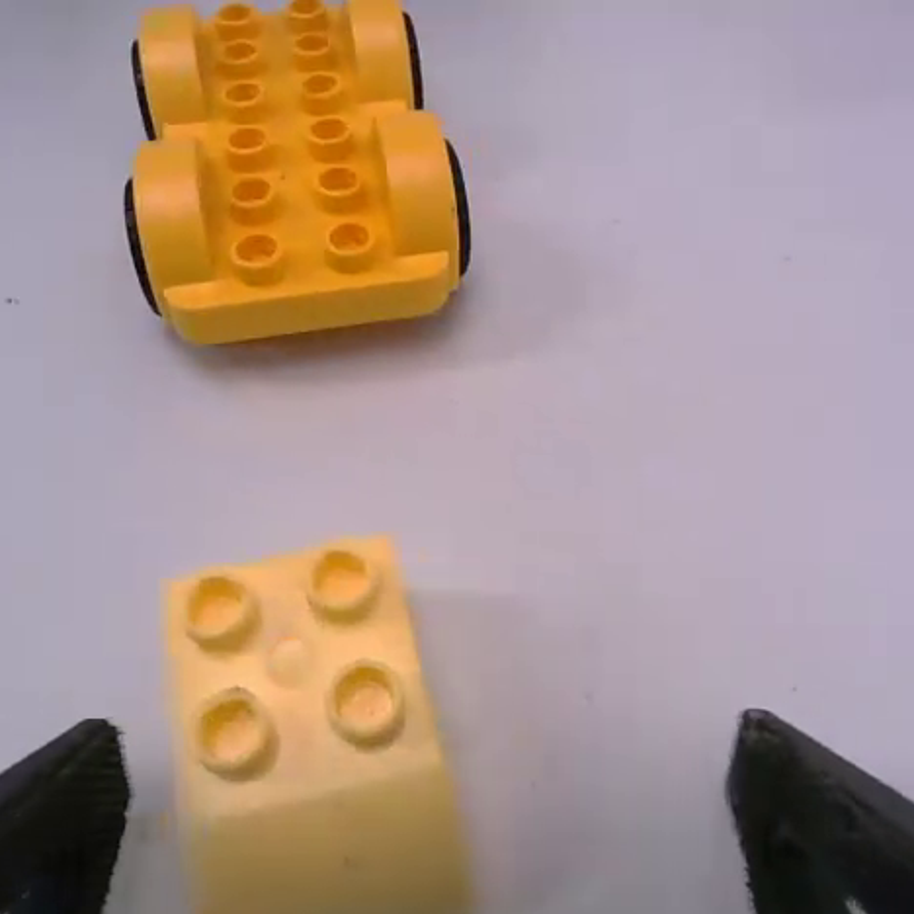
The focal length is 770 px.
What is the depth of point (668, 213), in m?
0.172
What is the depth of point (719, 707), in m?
0.114
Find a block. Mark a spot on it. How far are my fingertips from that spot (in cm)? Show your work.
Where the fingertips would meet: at (425, 758), depth ≈ 9.5 cm
Block: at (305, 733), depth ≈ 9.0 cm
Ahead = object depth - fingertip depth = 9.0 - 9.5 = -0.5 cm
Right of the fingertips ≈ -1.4 cm
Down from the fingertips ≈ -0.5 cm
Distance = sqrt(ahead^2 + right^2 + down^2) = sqrt((-0.5)^2 + (-1.4)^2 + (-0.5)^2) = 1.6 cm
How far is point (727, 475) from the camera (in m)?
0.136
